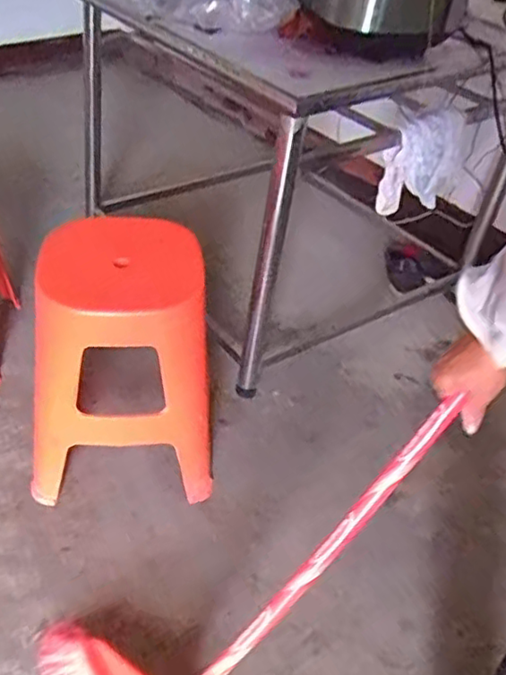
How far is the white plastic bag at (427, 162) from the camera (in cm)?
131.6
